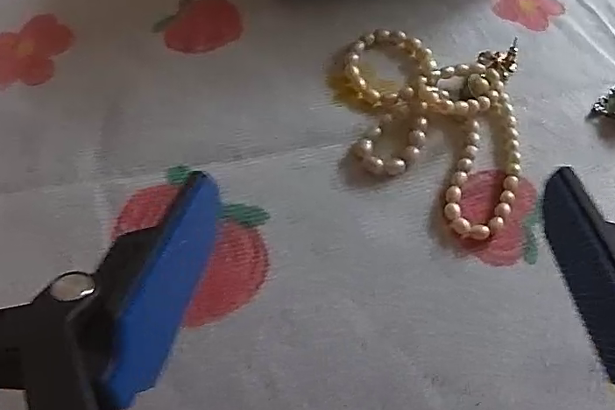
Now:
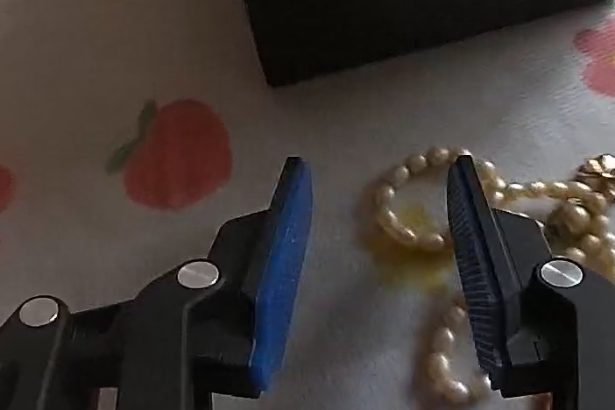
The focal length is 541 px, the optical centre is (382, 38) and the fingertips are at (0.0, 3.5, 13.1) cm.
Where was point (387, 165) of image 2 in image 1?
[350, 40]
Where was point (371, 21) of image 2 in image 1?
out of view
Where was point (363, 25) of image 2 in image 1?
out of view
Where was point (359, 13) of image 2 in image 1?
out of view
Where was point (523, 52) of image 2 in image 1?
out of view
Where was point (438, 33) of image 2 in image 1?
out of view
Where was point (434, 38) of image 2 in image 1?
out of view
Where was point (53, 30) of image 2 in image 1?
out of view
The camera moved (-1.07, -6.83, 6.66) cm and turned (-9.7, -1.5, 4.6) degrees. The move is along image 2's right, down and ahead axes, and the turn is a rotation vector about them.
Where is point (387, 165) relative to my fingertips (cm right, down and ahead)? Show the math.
Same point in image 1: (350, 40)
Lens distortion: small
Without the rotation = (350, 40) rotated by (9.7, 1.5, -4.6) degrees = (360, -50)
Disparity in y = -50 - 165 = -215 px
Pixels from centre = -50 - 38 = -88 px
Depth = (focal length · move down - pixels from centre · move ahead) / disparity = (541 · (-6.83) - (-88) · 6.66) / (-215) = (-3695.03 - (-586.08)) / (-215) = -3108.95 / (-215) = 14.5 cm
Right of the camera = (x - centre x) · depth / focal length = (387 - 382) · 14.5 / 541 = 0.1 cm
Down from the camera = (y - centre y) · depth / focal length = (165 - 38) · 14.5 / 541 = 3.4 cm
From the fingertips = (right, down, depth) - fingertips = (0.1, 3.4, 14.5) - (0.0, 3.5, 13.1) = (0.1, -0.1, 1.4) cm
Would the fingertips close on that exact spot? maybe
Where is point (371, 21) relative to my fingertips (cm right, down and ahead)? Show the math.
Same point in image 1: out of view, so can't triangulate
Estimated depth ≈ 14.4 cm
Right of the camera = (x - centre x) · depth / focal length = (371 - 382) · 14.4 / 541 = -0.3 cm
Down from the camera = (y - centre y) · depth / focal length = (21 - 38) · 14.4 / 541 = -0.5 cm
From the fingertips = (right, down, depth) - fingertips = (-0.3, -0.5, 14.4) - (0.0, 3.5, 13.1) = (-0.3, -4.0, 1.3) cm
Would the fingertips close on that exact spot? no
